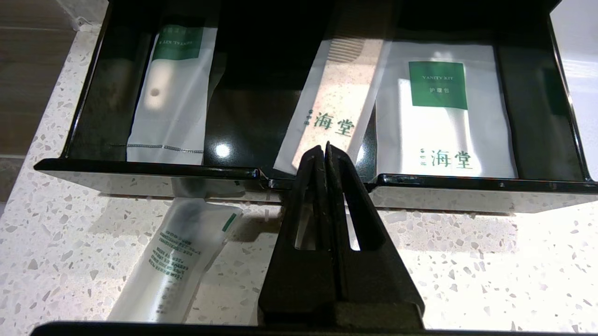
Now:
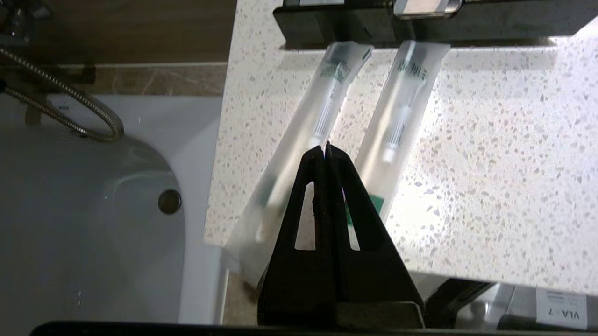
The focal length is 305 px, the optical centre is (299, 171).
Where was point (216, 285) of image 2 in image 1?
out of view
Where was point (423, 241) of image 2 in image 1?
out of view
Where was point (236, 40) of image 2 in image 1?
[21, 187]
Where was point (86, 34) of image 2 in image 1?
out of view
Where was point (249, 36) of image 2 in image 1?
[46, 181]
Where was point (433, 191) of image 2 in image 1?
out of view
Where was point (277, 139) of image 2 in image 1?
out of view
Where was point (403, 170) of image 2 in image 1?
out of view
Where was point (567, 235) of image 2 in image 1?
out of view
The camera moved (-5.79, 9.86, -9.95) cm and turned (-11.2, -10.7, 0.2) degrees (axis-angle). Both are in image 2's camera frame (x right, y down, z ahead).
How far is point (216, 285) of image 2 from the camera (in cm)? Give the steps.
In image 1: out of view, so can't triangulate
Depth by eye ≈ 51.0 cm
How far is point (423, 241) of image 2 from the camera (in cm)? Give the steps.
In image 1: out of view, so can't triangulate
Depth by eye ≈ 22.6 cm
